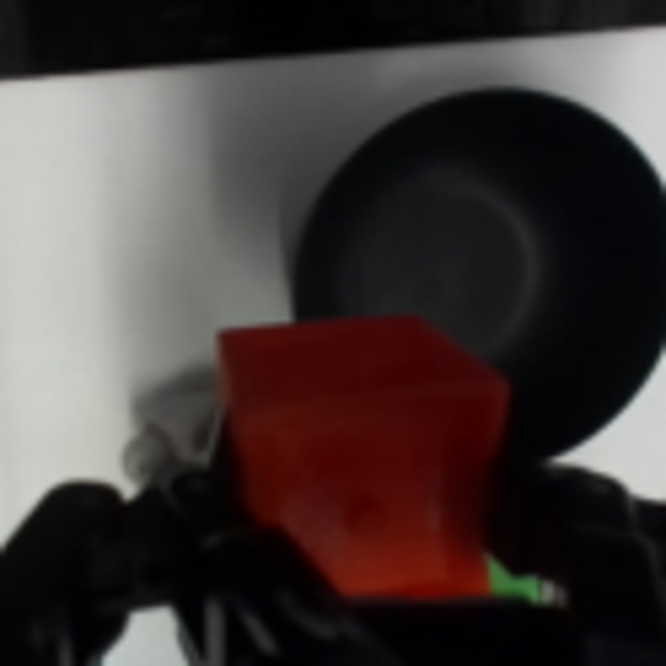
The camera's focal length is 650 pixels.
What is the direct line distance between the red cube seen at <362, 448> and the point at <88, 196>?
Answer: ~10.4 inches.
Please report the distance between the lens and the point at <110, 222>.
Answer: ~13.2 inches.
The point at <110, 222> and the point at <373, 577>: distance?
Answer: ~10.3 inches.
